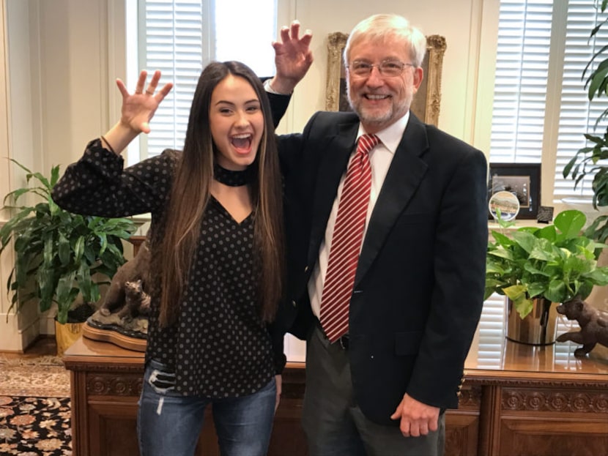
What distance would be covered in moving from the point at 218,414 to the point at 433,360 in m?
0.55

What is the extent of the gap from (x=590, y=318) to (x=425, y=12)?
2.61 meters

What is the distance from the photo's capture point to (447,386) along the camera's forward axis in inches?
50.6

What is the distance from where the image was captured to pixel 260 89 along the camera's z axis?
4.52ft

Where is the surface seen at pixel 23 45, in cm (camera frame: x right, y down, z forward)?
(-179, -116, 364)

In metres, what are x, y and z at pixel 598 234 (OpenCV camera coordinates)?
(1.79, 0.04, 3.48)

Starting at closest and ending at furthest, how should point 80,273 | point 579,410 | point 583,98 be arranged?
point 579,410 < point 80,273 < point 583,98

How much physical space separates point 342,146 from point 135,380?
96cm

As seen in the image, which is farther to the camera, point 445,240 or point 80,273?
point 80,273

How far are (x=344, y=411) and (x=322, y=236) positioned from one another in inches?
17.0

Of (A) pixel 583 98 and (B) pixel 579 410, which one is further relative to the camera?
(A) pixel 583 98

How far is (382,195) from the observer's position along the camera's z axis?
1.31m

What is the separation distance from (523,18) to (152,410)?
146 inches

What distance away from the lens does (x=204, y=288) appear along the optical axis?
132cm

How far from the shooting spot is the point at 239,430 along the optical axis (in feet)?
4.58

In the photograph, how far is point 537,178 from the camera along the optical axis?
159 inches

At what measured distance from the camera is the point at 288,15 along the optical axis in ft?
12.5

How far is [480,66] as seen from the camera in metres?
3.83

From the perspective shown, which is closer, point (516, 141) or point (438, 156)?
point (438, 156)

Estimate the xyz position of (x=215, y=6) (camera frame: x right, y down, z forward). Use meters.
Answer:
(-0.61, -1.54, 3.97)

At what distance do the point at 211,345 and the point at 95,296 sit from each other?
235 cm

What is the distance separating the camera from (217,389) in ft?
4.39

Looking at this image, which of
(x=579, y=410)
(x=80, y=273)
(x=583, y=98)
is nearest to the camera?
(x=579, y=410)
